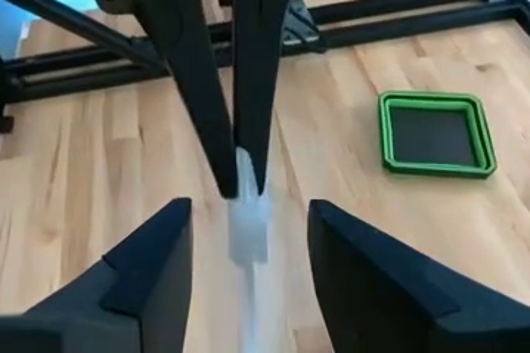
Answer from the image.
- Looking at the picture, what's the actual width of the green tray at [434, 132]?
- 11.5 cm.
